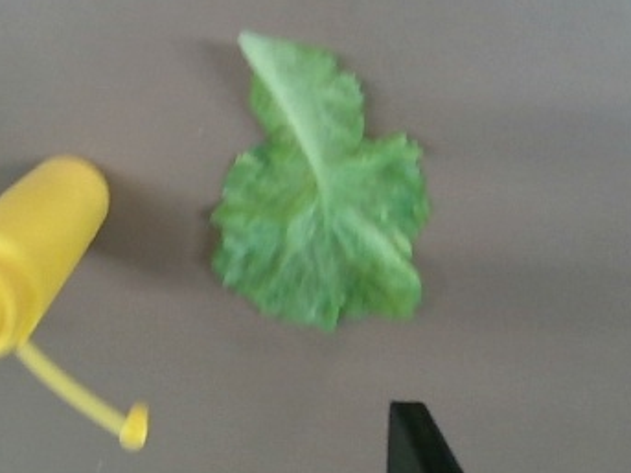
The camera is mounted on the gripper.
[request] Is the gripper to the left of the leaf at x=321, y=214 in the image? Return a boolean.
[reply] true
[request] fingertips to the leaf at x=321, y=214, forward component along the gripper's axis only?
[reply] roughly 205mm
